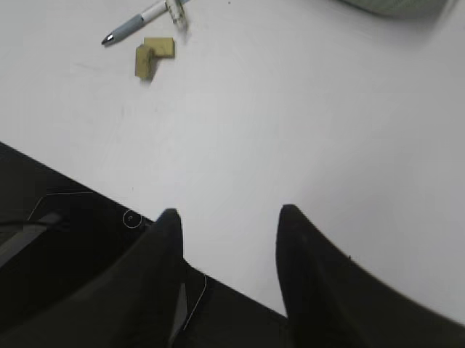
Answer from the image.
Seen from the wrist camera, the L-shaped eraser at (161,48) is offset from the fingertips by seven centimetres left.
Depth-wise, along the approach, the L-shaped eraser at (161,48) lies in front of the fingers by thirty-one centimetres.
